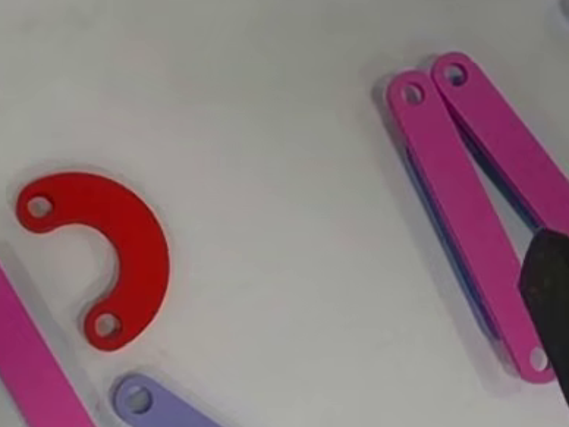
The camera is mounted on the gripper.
depth to the surface at (326, 203): 0.381 m
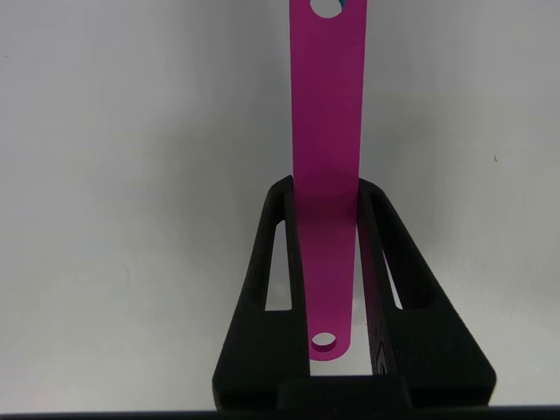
depth to the surface at (539, 119): 0.141 m
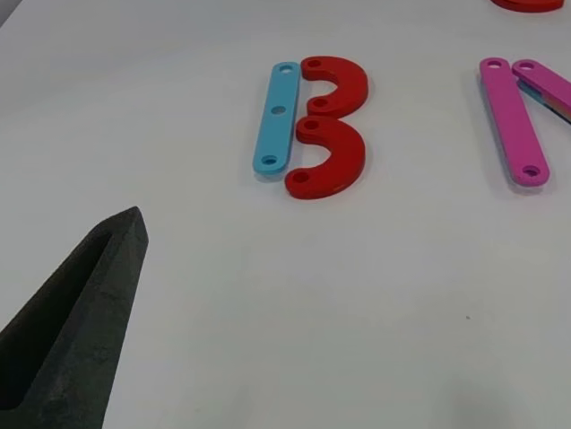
depth to the surface at (215, 223): 0.325 m
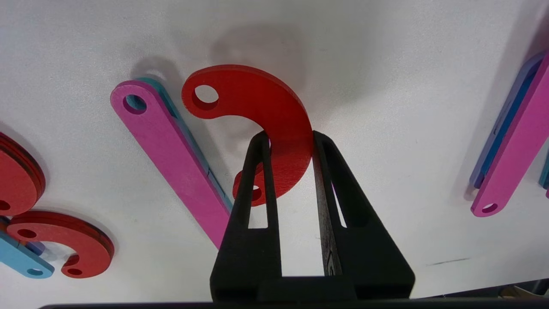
depth to the surface at (90, 188): 0.162 m
